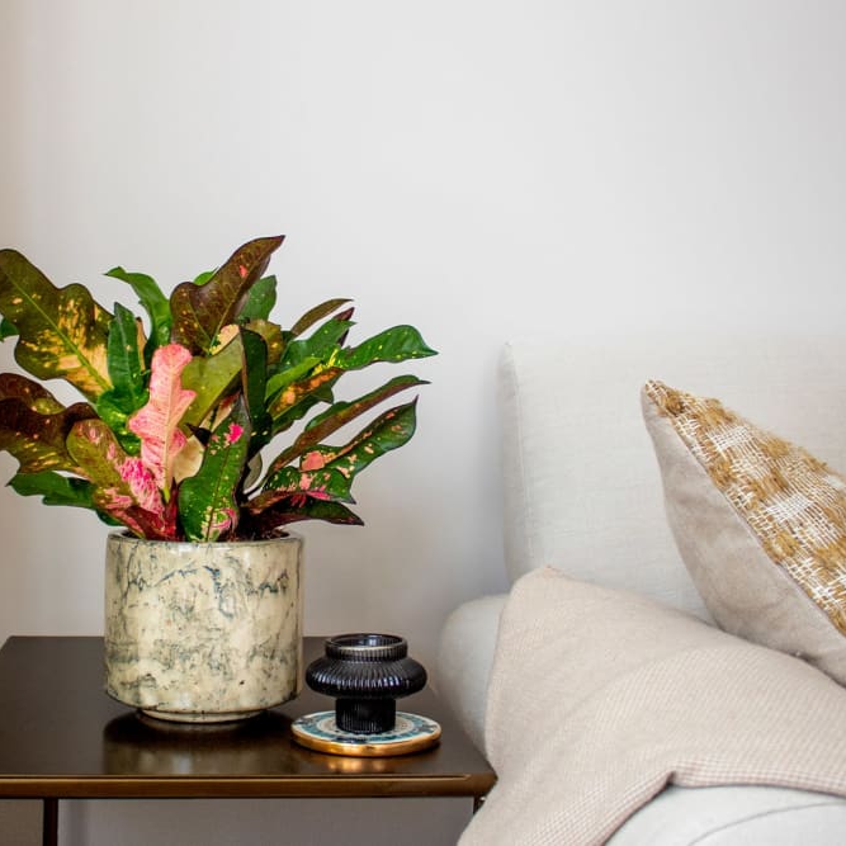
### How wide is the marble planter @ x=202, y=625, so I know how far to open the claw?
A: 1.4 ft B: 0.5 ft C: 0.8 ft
B

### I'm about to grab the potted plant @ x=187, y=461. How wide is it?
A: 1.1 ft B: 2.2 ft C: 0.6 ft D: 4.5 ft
A

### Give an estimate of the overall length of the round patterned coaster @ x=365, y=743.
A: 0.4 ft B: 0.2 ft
A

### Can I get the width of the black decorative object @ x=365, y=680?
0.3 ft

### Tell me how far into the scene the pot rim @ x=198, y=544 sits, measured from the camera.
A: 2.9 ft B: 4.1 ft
B

